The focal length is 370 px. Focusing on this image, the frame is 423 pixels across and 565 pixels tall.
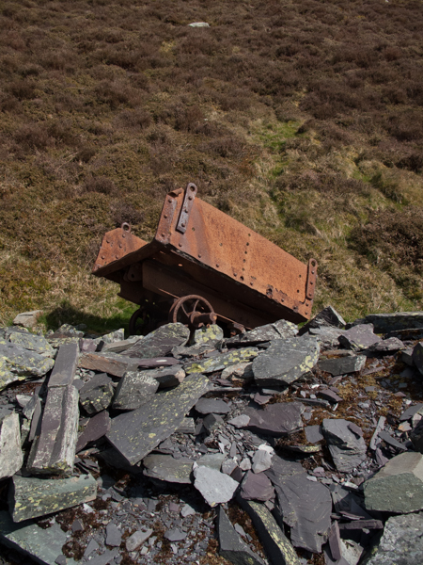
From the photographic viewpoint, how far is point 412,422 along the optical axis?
9.14 ft

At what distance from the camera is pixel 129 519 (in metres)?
2.21

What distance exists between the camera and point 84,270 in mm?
7492

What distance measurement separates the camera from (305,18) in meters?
24.5

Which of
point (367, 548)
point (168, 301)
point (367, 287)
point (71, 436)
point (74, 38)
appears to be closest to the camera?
point (367, 548)

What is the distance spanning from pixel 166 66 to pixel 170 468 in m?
19.6

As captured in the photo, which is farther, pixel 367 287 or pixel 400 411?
pixel 367 287

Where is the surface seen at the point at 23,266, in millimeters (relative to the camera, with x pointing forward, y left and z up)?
(7109, 3604, 316)

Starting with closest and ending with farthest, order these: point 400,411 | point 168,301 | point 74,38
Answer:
1. point 400,411
2. point 168,301
3. point 74,38

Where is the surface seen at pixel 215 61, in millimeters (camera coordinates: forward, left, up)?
(19031, -218, 11341)

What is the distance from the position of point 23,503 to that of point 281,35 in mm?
26108

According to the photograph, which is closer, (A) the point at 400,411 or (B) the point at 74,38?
(A) the point at 400,411

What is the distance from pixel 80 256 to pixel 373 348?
6.10 m

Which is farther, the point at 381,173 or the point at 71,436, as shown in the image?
the point at 381,173

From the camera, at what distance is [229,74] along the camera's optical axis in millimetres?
18094

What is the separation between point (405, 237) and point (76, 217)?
7927mm

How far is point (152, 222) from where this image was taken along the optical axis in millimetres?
8906

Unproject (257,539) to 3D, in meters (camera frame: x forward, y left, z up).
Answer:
(2.10, -0.26, -1.45)

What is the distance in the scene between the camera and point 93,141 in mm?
11789

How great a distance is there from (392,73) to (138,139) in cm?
1425

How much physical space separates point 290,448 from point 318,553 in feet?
2.16

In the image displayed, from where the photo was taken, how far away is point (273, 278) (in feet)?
15.3

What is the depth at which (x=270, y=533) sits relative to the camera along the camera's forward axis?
2.05 m
